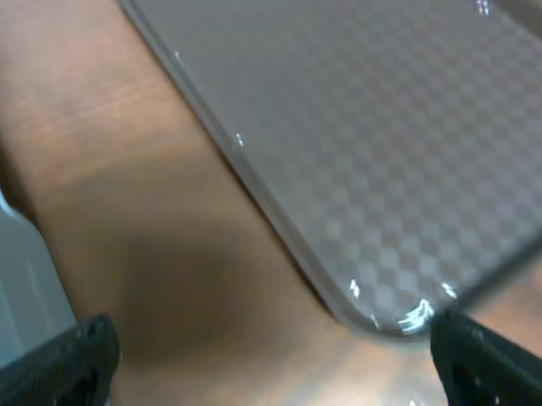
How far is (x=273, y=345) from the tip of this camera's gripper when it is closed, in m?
0.127

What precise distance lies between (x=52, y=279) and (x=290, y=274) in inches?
5.60

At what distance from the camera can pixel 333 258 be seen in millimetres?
232

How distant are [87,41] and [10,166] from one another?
128 mm

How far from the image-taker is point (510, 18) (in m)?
0.328

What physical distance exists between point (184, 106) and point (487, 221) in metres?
0.232

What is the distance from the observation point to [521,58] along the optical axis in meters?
0.307

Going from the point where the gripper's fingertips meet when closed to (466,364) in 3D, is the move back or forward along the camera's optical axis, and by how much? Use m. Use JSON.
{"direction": "back", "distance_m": 0.020}

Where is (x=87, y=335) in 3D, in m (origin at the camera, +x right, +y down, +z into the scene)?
(-0.042, 0.030, 0.083)

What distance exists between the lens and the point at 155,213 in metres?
0.245

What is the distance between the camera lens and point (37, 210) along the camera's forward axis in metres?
0.245

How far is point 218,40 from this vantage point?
0.311 metres

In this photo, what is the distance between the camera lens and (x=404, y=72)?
0.979 ft

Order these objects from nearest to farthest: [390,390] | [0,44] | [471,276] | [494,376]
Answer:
[494,376] < [390,390] < [471,276] < [0,44]

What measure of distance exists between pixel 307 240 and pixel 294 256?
0.045ft

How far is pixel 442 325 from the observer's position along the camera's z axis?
0.087 meters

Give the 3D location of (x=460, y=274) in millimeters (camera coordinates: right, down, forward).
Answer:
(119, 45, 230)

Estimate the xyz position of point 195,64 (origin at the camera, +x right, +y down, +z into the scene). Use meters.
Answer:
(-0.061, -0.113, 0.299)

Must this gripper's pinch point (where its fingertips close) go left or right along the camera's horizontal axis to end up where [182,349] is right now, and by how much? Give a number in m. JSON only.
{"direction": "left", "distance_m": 0.050}

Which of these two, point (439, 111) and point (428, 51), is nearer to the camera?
point (439, 111)

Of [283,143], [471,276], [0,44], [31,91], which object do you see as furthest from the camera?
[0,44]

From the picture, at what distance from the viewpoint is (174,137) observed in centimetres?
27.0

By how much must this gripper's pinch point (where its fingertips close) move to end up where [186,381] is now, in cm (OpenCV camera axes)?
(-4.6, 6.6, 10.7)

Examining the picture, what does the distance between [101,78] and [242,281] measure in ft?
0.666

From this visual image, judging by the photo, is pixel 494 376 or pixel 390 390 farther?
pixel 390 390

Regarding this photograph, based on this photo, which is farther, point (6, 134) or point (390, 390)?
point (6, 134)

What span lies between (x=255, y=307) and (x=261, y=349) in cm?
2.4
